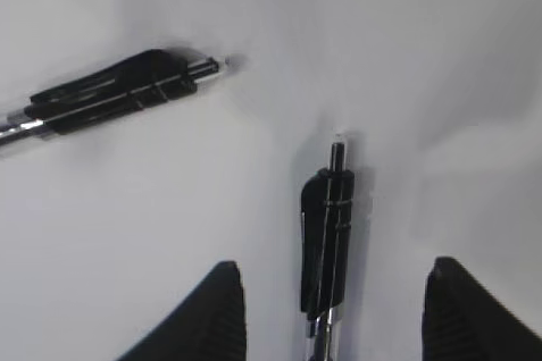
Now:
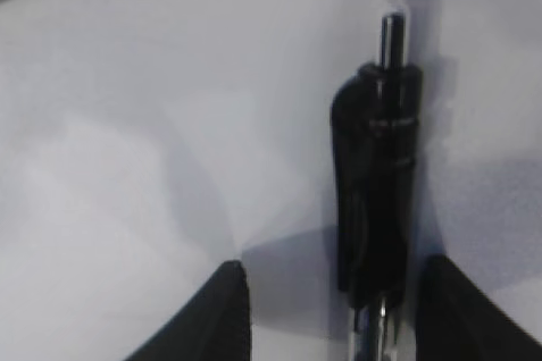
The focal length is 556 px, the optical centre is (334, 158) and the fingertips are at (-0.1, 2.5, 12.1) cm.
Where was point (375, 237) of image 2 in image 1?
[325, 271]
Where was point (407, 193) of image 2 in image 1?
[344, 244]
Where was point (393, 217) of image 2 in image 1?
[336, 258]
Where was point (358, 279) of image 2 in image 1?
[313, 303]
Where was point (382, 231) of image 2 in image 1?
[329, 266]
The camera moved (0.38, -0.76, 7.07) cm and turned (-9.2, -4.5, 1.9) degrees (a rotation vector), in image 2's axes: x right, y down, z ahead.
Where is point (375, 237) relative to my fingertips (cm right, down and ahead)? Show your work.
In image 1: (325, 271)
Lens distortion: small
Without the rotation = (325, 271) rotated by (9.2, 4.5, -1.9) degrees = (371, 180)
Parallax in y = 180 − 237 = -57 px
Pixels from centre = 180 − 158 = 22 px
Depth = (focal length × move down − pixels from centre × move ahead) / parallax = (556 × (-0.76) − 22 × 7.07) / (-57) = (-422.56 − 155.54) / (-57) = -578.1 / (-57) = 10.1 cm
Right of the camera = (x − centre x) × depth / focal length = (375 − 334) × 10.1 / 556 = 0.7 cm
Down from the camera = (y − centre y) × depth / focal length = (237 − 158) × 10.1 / 556 = 1.4 cm
From the fingertips = (right, down, depth) − fingertips = (0.7, 1.4, 10.1) − (-0.1, 2.5, 12.1) = (0.8, -1.1, -2.0) cm
Between the fingers? maybe
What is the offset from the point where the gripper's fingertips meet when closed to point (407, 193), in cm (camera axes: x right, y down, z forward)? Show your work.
In image 1: (344, 244)
Lens distortion: small
Without the rotation = (344, 244) rotated by (9.2, 4.5, -1.9) degrees = (389, 153)
Parallax in y = 153 − 193 = -40 px
Pixels from centre = 153 − 158 = -5 px
Depth = (focal length × move down − pixels from centre × move ahead) / parallax = (556 × (-0.76) − (-5) × 7.07) / (-40) = (-422.56 − (-35.35)) / (-40) = -387.21 / (-40) = 9.7 cm
Right of the camera = (x − centre x) × depth / focal length = (407 − 334) × 9.7 / 556 = 1.3 cm
Down from the camera = (y − centre y) × depth / focal length = (193 − 158) × 9.7 / 556 = 0.6 cm
From the fingertips = (right, down, depth) − fingertips = (1.3, 0.6, 9.7) − (-0.1, 2.5, 12.1) = (1.4, -1.9, -2.4) cm
Between the fingers? no
